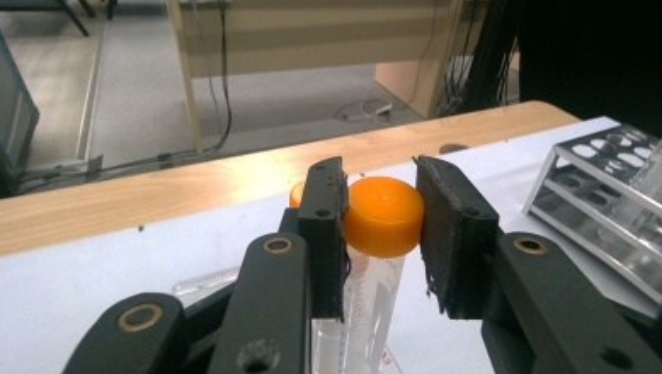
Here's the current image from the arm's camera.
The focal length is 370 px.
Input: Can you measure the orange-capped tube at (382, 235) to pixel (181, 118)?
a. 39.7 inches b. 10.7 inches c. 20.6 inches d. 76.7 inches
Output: d.
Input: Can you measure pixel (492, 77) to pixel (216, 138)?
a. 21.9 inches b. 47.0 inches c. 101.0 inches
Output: b.
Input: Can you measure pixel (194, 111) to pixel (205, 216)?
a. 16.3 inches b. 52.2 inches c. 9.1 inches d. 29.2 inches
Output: b.
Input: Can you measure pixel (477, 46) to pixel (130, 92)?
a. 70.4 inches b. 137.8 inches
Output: a.
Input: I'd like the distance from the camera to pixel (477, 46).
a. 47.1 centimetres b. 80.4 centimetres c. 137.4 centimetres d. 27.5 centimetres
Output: c.
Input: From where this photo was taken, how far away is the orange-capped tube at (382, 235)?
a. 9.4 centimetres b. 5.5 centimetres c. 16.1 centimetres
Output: a.
